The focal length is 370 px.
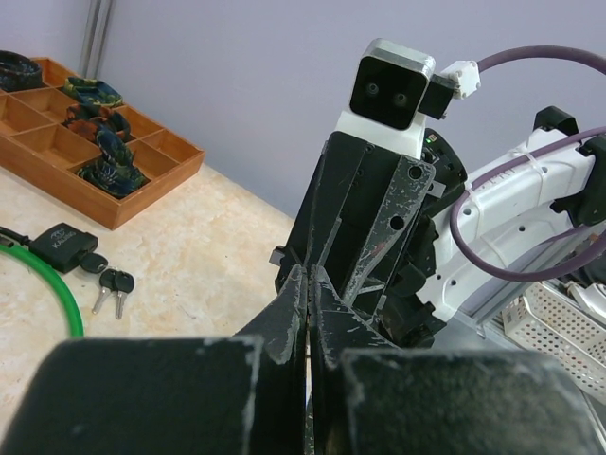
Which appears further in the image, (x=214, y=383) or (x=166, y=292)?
(x=166, y=292)

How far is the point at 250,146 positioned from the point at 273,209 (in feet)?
0.48

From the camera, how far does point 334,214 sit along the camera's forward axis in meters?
0.20

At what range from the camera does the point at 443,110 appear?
216 millimetres

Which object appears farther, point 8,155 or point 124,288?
point 8,155

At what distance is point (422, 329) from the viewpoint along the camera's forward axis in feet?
1.55

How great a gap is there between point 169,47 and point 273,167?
0.32 m

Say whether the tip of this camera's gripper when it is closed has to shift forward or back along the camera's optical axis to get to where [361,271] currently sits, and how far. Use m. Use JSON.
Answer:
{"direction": "forward", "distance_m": 0.036}

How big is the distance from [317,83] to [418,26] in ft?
0.67

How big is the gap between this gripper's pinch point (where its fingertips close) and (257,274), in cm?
46.1

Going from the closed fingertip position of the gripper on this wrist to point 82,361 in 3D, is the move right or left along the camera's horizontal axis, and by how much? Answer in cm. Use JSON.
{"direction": "left", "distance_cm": 2.2}

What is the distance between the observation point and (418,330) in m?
0.47

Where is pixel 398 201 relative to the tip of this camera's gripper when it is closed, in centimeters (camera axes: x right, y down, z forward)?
(4.9, -3.4, 5.5)

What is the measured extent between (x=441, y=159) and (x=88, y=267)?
1.325ft

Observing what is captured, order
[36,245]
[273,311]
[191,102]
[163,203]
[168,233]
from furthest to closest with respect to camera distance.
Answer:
1. [191,102]
2. [163,203]
3. [168,233]
4. [36,245]
5. [273,311]

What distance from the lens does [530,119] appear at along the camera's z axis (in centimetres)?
65.1

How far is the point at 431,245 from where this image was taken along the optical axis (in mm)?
348

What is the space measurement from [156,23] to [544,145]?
0.73 metres

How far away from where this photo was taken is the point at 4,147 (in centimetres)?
48.6

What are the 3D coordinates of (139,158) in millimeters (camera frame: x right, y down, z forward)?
(-289, -119, 631)

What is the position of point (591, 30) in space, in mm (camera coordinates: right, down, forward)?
(449, -312, 581)

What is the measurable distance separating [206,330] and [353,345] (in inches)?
16.99

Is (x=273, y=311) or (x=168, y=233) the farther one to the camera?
(x=168, y=233)

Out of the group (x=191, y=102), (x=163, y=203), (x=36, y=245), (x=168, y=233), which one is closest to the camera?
(x=36, y=245)

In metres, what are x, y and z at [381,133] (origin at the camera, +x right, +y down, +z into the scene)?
(0.045, -0.058, 0.227)

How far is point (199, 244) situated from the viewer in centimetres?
58.5

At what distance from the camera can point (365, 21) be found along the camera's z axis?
0.65 m
